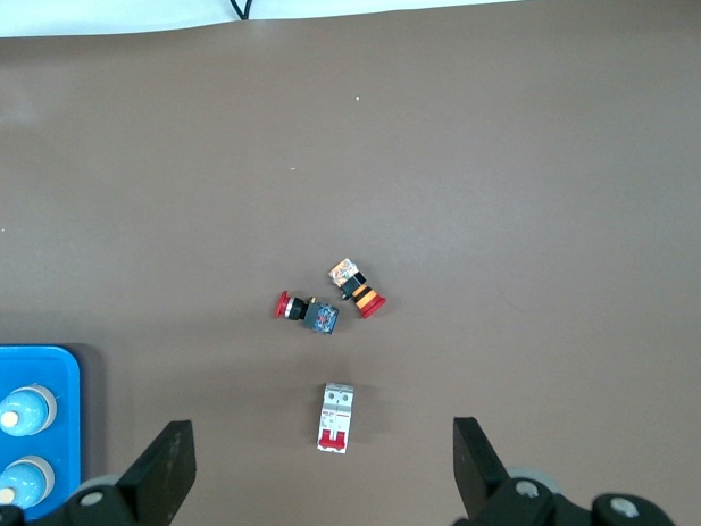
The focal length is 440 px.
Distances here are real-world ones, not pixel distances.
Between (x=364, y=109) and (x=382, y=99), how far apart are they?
2.8cm

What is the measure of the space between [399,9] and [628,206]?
1.327ft

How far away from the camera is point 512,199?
1.917ft

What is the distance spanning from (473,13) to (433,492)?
646 mm

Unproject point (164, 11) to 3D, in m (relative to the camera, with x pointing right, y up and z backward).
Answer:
(-0.253, 0.341, -0.595)

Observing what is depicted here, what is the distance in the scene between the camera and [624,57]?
1.907 ft

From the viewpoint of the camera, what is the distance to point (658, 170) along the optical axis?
58.0 centimetres

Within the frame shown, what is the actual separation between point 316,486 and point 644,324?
0.491m

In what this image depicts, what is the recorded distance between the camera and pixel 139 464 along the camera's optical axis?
0.119m

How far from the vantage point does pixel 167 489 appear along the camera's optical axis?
126 millimetres

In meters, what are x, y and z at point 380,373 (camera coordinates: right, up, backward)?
(0.040, -0.147, -0.587)

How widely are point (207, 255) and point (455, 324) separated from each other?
1.131 feet

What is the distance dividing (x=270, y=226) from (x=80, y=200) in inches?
10.42

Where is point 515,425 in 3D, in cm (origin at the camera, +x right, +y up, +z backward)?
(22.1, -21.8, -58.3)

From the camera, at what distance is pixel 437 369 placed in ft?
1.920

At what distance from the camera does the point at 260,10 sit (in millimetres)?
593

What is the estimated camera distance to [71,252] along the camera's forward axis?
597 mm

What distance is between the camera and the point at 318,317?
56.0 centimetres
